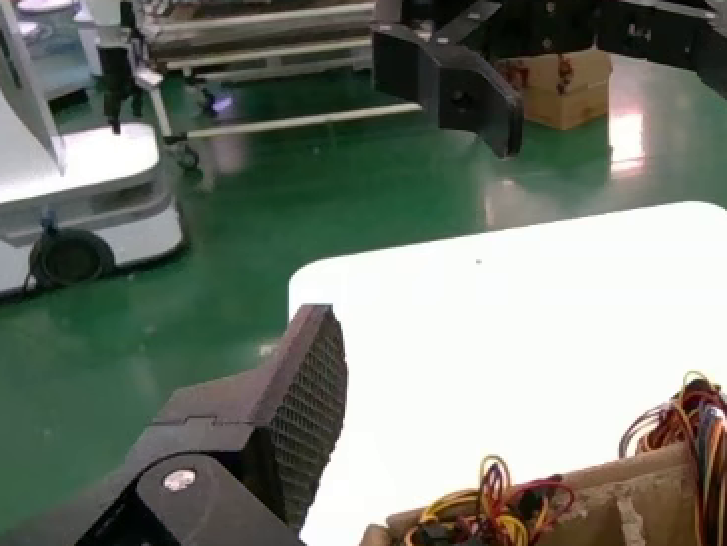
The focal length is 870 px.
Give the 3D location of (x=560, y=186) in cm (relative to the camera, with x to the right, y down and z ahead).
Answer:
(55.6, -24.5, 239.7)

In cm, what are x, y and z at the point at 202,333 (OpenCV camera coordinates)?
(-33.7, 13.4, 203.6)

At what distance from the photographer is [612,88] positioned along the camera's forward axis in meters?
2.937

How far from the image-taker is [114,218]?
2.222 m

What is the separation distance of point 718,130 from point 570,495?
2.442 meters

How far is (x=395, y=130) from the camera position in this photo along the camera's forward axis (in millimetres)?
2875

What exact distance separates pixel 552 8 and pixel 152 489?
30.1 cm

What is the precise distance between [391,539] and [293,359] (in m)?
0.261

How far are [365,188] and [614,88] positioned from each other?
1.023 meters

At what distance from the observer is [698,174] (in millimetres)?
2337

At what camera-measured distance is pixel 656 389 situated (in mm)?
814

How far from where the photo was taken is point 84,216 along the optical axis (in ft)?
7.234

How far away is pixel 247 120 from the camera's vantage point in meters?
3.031

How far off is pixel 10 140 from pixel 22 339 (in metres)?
0.432

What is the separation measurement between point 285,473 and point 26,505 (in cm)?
167.6

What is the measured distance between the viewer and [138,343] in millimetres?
2027

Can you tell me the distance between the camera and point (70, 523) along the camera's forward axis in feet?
0.339

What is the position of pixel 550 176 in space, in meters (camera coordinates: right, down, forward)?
(0.539, -0.279, 2.452)
